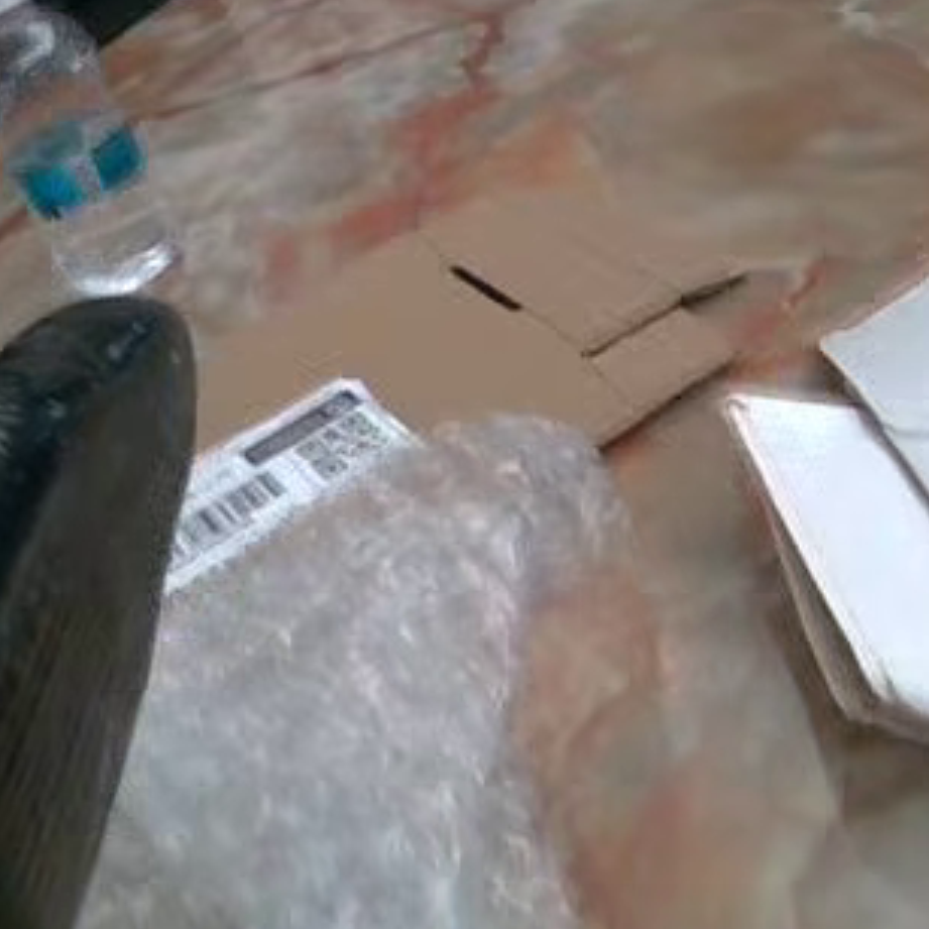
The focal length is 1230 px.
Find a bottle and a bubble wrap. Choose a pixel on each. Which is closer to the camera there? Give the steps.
Bottle: at (31, 86), depth ≈ 45.4 cm
Bubble wrap: at (328, 888), depth ≈ 18.4 cm
Compare the depths: 18.4 < 45.4
Closer to the camera: bubble wrap
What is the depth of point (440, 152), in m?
0.513
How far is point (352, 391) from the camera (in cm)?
35.7
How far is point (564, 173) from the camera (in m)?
0.460
